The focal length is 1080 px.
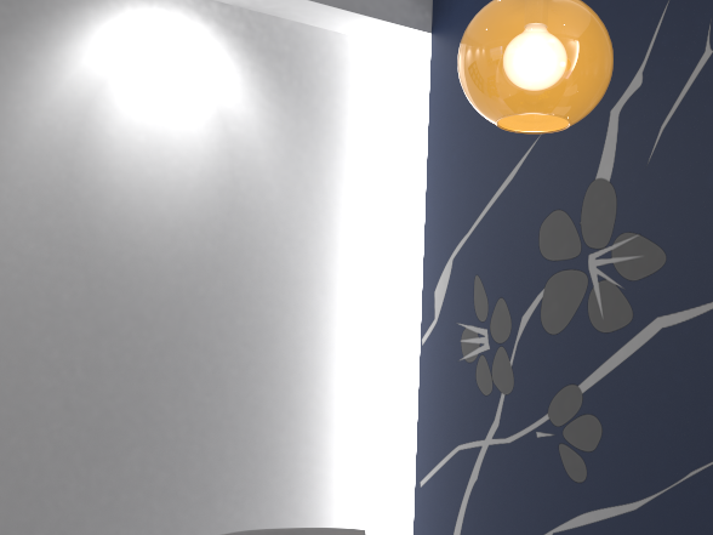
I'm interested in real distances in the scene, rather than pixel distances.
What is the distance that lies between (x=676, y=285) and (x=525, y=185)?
3.53ft

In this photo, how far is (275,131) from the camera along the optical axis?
5579 millimetres

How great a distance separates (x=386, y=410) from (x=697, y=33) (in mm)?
2615

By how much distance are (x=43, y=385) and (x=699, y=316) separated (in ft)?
9.35

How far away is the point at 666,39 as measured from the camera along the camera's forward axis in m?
4.24

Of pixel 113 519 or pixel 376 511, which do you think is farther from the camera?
pixel 376 511

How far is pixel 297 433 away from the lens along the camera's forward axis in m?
5.47

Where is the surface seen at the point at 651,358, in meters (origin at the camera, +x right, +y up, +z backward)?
(1.15, -0.35, -4.12)

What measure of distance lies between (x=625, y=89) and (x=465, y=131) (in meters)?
1.13

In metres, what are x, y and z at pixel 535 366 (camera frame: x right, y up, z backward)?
(0.79, -0.44, -4.72)

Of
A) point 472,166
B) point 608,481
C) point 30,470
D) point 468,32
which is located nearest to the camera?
point 468,32

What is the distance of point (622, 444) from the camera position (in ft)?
13.8

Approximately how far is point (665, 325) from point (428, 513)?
179cm

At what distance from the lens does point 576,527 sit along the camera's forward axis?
438 centimetres

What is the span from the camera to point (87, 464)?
4.93 metres

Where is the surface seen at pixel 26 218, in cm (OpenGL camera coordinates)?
(-147, 21, -490)

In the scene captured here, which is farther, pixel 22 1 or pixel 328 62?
pixel 328 62

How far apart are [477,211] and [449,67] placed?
84cm

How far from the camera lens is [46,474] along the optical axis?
4.84 m

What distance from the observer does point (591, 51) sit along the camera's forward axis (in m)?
2.34

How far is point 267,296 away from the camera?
215 inches

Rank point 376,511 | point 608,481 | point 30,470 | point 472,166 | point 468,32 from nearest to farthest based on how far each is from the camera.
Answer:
point 468,32 < point 608,481 < point 30,470 < point 472,166 < point 376,511

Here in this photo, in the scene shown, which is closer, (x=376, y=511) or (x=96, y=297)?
(x=96, y=297)
